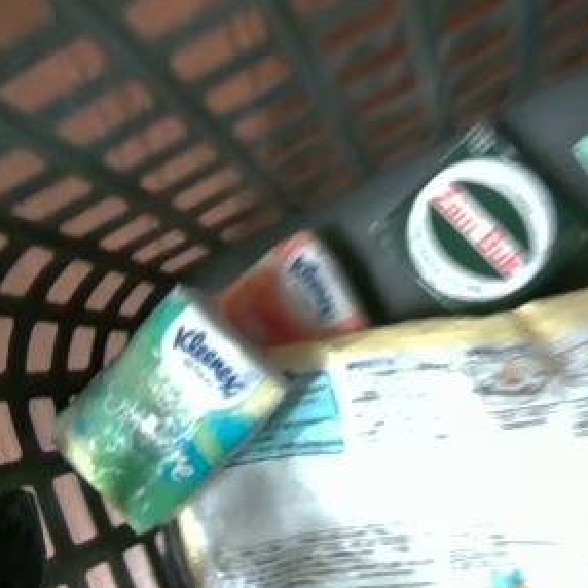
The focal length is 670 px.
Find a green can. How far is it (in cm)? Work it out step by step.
Position in the image: (486, 231)
Edges: (425, 289), (540, 175)
Apparent size = sqrt((540 - 425)**2 + (289 - 175)**2) = 162 px
True size ~ 6.4 cm
Depth = focal length * true size / apparent size = 670 * 6.4 / 162 = 26.5 cm
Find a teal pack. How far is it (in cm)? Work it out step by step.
Position in the image: (175, 406)
Edges: (93, 483), (235, 338)
Apparent size = sqrt((235 - 93)**2 + (483 - 338)**2) = 203 px
True size ~ 7.2 cm
Depth = focal length * true size / apparent size = 670 * 7.2 / 203 = 23.8 cm
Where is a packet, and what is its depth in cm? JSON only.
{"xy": [416, 506], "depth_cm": 24.7}
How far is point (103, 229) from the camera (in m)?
0.239
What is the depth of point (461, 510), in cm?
24.4
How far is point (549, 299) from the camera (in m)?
0.249
